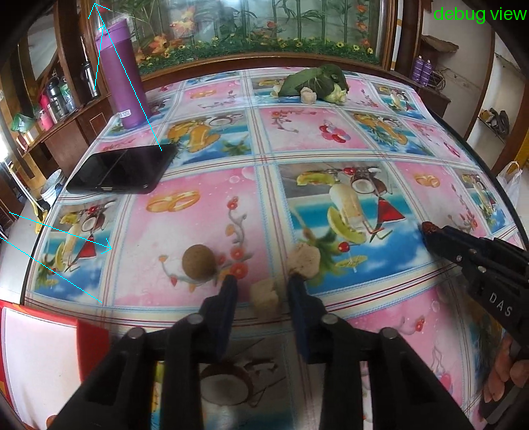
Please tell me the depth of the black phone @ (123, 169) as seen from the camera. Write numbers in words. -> Nineteen centimetres.
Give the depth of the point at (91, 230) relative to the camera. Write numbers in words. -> Sixteen centimetres.
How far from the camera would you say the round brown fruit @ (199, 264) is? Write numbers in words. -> Twelve centimetres.
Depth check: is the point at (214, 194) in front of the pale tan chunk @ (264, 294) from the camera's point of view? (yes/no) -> No.
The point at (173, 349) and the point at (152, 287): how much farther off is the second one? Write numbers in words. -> Seven centimetres.
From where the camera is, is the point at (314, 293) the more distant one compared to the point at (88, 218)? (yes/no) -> No.
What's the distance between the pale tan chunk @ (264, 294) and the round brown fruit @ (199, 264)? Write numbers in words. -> Four centimetres.
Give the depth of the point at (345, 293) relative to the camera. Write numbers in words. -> Twelve centimetres.
